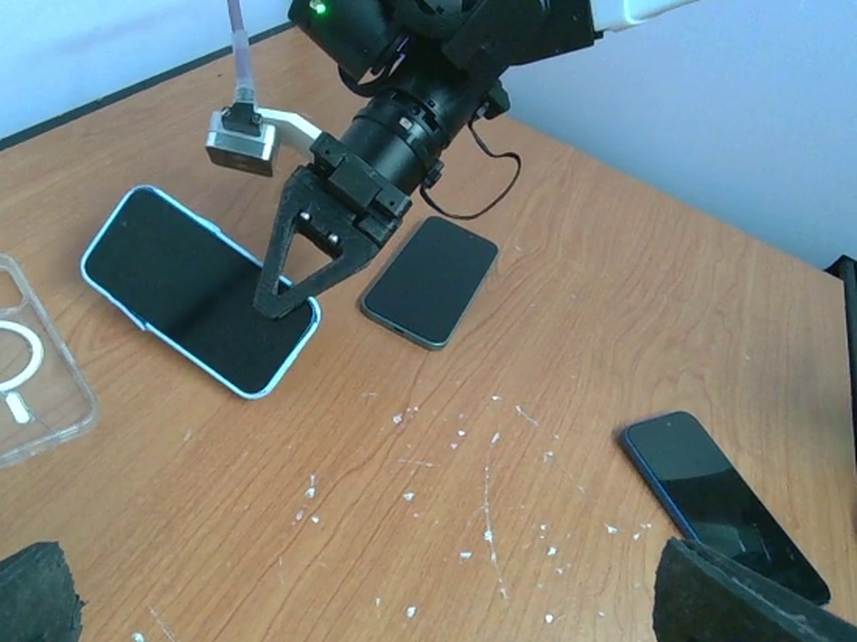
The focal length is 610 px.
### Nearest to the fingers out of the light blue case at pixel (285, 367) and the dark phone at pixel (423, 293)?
light blue case

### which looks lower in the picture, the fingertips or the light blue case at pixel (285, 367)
the fingertips

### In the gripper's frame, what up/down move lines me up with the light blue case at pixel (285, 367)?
down: 9.2 cm

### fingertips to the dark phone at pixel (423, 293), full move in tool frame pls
right: 4.9 cm; down: 8.2 cm; forward: 38.3 cm

